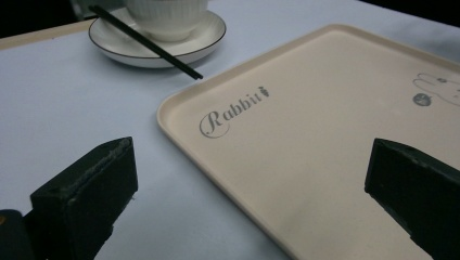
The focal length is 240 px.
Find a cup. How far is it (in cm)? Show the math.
Location: (168, 18)
Endpoints: (133, 20), (200, 20)
Size in pixels = 200 - 133 = 67 px
Real size ≈ 8.6 cm
Depth = focal length × real size / size in pixels = 240 × 8.6 / 67 = 30.8 cm
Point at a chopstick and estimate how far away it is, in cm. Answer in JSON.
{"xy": [178, 64], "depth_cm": 25.8}
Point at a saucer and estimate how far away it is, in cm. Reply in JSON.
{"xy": [127, 46], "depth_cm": 32.8}
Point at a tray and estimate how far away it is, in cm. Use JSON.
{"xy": [277, 125], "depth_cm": 23.7}
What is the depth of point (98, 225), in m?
0.06
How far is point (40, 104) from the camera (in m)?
0.24
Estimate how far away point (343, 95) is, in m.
0.28
